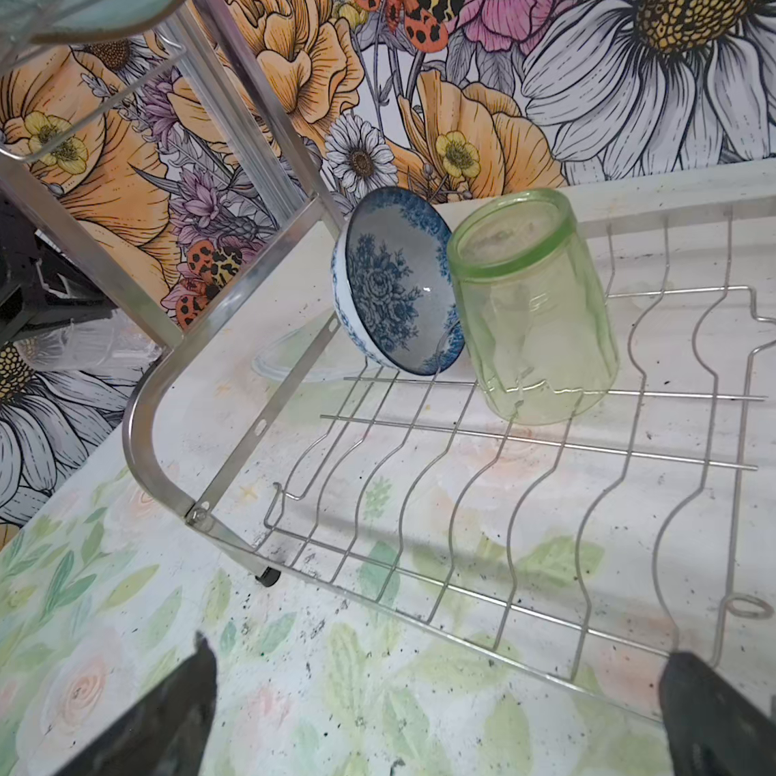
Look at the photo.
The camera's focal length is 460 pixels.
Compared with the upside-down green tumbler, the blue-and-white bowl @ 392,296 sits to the left in the photo.
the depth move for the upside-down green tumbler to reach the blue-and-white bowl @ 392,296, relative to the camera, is farther
